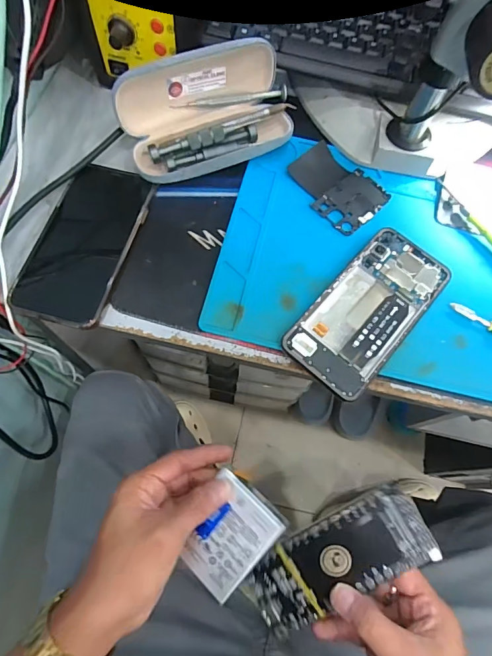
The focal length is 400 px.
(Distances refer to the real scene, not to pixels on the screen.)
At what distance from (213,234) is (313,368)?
0.154 meters

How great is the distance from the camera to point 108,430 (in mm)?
488

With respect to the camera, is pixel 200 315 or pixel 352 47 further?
pixel 352 47

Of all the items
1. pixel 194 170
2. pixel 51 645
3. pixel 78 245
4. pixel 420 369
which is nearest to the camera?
pixel 51 645

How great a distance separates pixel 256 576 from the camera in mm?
308

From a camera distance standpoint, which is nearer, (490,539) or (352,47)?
(352,47)

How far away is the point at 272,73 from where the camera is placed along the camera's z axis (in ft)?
1.289

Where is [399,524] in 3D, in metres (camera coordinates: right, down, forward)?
(0.115, 0.147, 0.300)

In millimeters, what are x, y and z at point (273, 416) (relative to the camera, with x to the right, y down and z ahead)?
(69, 221, 1004)

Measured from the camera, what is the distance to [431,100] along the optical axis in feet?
1.143

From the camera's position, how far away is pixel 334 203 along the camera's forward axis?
0.385 meters

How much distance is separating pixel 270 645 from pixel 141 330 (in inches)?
12.69

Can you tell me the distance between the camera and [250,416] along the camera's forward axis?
1.005m

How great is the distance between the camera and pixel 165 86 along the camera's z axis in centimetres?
37.7

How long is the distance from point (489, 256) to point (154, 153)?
0.325 metres

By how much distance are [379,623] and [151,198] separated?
0.387 meters

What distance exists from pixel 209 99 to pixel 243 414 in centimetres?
75.1

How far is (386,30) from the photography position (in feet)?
1.304

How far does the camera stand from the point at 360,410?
1006 mm

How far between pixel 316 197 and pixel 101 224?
250mm

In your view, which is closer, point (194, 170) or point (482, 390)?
point (482, 390)

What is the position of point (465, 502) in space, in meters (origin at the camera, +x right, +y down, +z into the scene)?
(0.312, 0.249, 0.570)

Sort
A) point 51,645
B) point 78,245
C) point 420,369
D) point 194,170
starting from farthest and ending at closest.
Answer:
1. point 78,245
2. point 194,170
3. point 420,369
4. point 51,645
